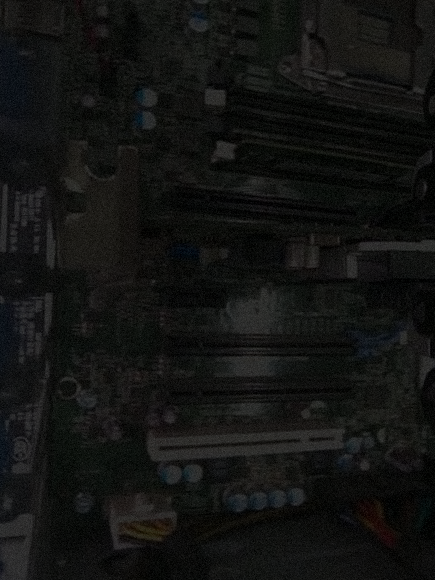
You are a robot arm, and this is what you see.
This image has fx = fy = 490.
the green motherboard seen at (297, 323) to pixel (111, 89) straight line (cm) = 13
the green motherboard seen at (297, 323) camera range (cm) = 22
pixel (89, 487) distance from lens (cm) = 20
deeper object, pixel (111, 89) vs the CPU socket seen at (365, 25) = CPU socket seen at (365, 25)
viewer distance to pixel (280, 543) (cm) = 20
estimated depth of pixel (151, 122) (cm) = 20
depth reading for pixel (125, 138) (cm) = 20
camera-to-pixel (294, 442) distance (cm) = 21
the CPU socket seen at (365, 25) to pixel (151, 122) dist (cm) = 12
